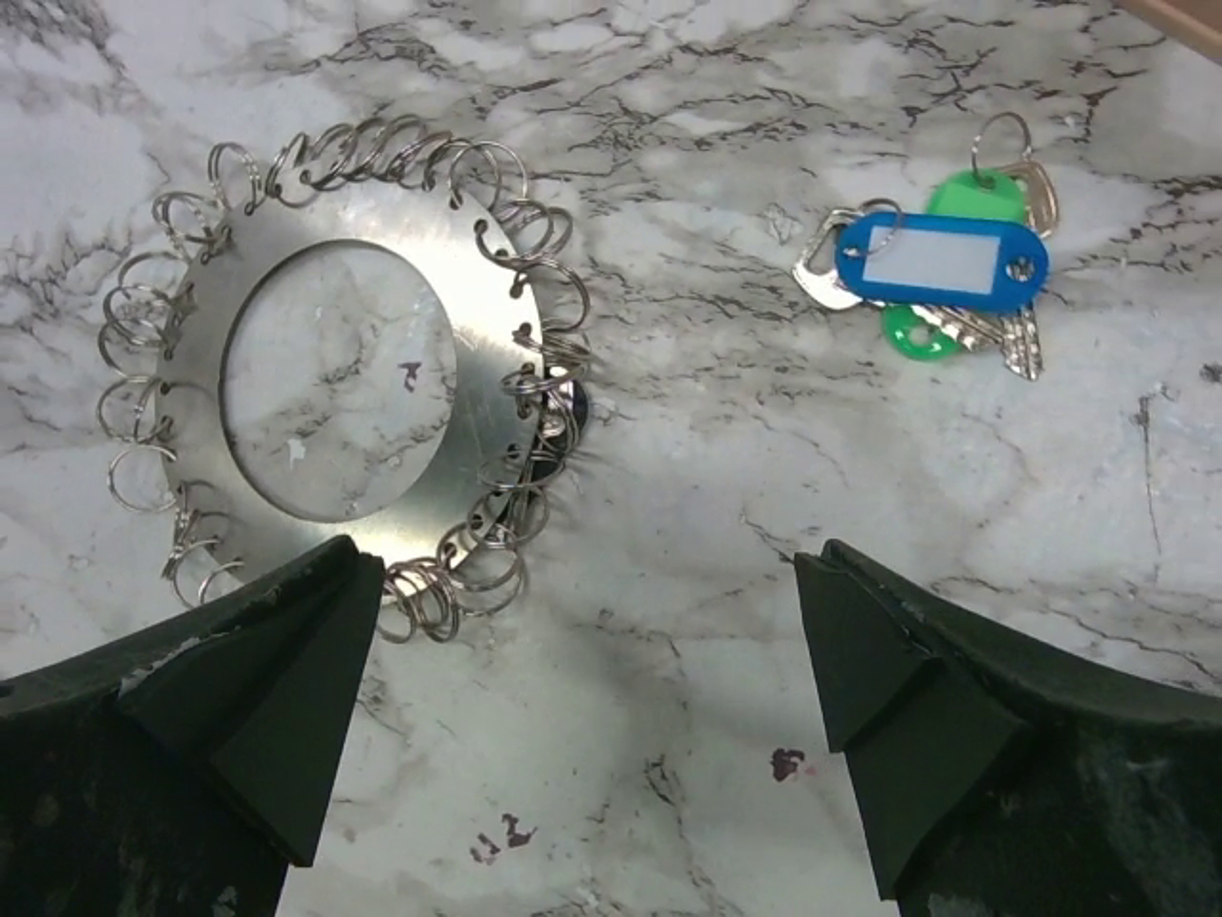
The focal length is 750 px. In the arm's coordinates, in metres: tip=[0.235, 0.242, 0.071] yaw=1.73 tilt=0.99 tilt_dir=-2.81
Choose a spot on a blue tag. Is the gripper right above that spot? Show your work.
Blue tag: pixel (946, 258)
Where the gripper would land: (652, 555)
Offset right in the picture: about 0.077 m
Offset up in the picture: about 0.070 m
Picture right, in the arm's axes = (cos(yaw), sin(yaw)) = (cos(1.73), sin(1.73)) = (-0.159, 0.987)
Picture up, in the arm's axes = (-sin(yaw), cos(yaw)) = (-0.987, -0.159)
Move = offset right * picture right + offset up * picture up = 0.077 * (-0.159, 0.987) + 0.070 * (-0.987, -0.159) = (-0.081, 0.065) m
Goal = tip + move = (0.235, 0.242) + (-0.081, 0.065) = (0.154, 0.307) m
Length of the move = sqrt((-0.081)^2 + 0.065^2) = 0.104 m
Lined up (within 0.02 m)? 0.104 >= 0.02, so no
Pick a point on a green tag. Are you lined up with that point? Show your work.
Green tag: pixel (921, 337)
Where the gripper would land: (652, 555)
Offset right in the picture: about 0.071 m
Offset up in the picture: about 0.053 m
Picture right, in the arm's axes = (cos(yaw), sin(yaw)) = (cos(1.73), sin(1.73)) = (-0.159, 0.987)
Picture up, in the arm's axes = (-sin(yaw), cos(yaw)) = (-0.987, -0.159)
Move = offset right * picture right + offset up * picture up = 0.071 * (-0.159, 0.987) + 0.053 * (-0.987, -0.159) = (-0.064, 0.062) m
Goal = tip + move = (0.235, 0.242) + (-0.064, 0.062) = (0.171, 0.304) m
Length of the move = sqrt((-0.064)^2 + 0.062^2) = 0.089 m
Lined up (within 0.02 m)? 0.089 >= 0.02, so no
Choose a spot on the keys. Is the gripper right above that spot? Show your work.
Keys: pixel (825, 283)
Where the gripper would land: (652, 555)
Offset right in the picture: about 0.049 m
Offset up in the picture: about 0.069 m
Picture right, in the arm's axes = (cos(yaw), sin(yaw)) = (cos(1.73), sin(1.73)) = (-0.159, 0.987)
Picture up, in the arm's axes = (-sin(yaw), cos(yaw)) = (-0.987, -0.159)
Move = offset right * picture right + offset up * picture up = 0.049 * (-0.159, 0.987) + 0.069 * (-0.987, -0.159) = (-0.076, 0.037) m
Goal = tip + move = (0.235, 0.242) + (-0.076, 0.037) = (0.159, 0.279) m
Length of the move = sqrt((-0.076)^2 + 0.037^2) = 0.085 m
Lined up (within 0.02 m)? 0.085 >= 0.02, so no
